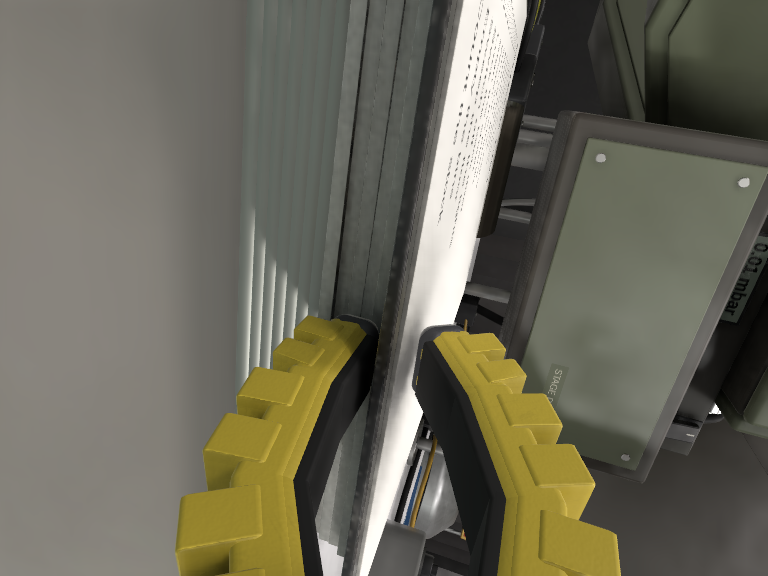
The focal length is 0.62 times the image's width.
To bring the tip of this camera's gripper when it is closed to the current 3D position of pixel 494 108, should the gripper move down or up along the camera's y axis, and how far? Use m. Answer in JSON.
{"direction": "up", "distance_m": 0.111}

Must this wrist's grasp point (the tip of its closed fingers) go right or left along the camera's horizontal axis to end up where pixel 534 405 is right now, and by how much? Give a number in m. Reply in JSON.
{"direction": "right", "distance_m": 0.029}

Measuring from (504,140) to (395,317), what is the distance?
0.928ft

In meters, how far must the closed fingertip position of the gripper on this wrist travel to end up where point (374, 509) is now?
0.04

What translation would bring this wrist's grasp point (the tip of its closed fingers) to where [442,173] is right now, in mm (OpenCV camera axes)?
(10, -51, -10)

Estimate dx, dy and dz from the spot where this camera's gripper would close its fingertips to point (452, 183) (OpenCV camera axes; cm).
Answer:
(1.6, -5.4, 1.4)

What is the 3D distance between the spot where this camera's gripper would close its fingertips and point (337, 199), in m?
0.05

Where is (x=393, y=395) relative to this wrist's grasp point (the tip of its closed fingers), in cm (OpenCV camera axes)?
(-0.1, 0.1, -0.2)

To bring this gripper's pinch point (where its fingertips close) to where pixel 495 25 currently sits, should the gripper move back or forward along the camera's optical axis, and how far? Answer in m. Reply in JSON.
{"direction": "forward", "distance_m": 0.027}

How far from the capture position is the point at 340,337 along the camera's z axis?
0.12 meters

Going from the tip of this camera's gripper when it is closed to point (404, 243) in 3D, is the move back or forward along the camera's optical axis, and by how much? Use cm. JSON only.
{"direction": "back", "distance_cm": 2.3}

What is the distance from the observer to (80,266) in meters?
0.22

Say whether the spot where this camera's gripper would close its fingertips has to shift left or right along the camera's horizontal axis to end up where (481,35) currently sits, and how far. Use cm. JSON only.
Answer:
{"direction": "right", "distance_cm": 2.1}

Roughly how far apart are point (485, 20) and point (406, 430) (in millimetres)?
133

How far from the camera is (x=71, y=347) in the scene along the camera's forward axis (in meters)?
0.24

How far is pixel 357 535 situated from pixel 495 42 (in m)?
0.15

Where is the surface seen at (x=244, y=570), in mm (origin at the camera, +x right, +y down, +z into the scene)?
(-20, 40, 68)

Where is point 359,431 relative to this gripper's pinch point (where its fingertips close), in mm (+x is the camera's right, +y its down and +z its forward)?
(-10, 19, 28)

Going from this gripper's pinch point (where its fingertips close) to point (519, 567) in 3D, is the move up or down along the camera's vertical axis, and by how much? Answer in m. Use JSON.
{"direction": "down", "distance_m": 0.017}

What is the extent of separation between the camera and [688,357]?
0.37m
